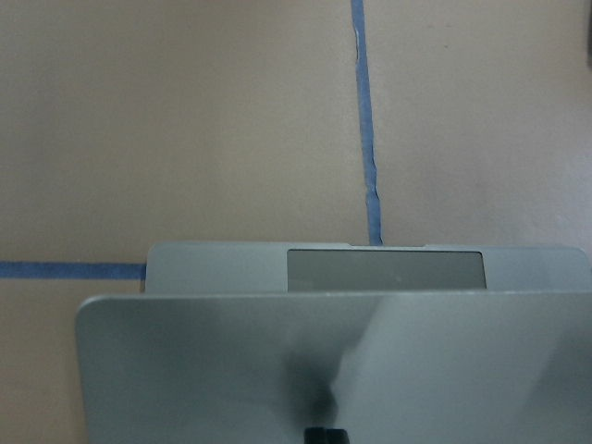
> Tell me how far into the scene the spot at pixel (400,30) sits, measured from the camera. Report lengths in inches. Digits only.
13.8
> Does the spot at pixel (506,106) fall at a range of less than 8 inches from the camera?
No.
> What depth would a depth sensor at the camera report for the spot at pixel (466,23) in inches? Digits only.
14.3
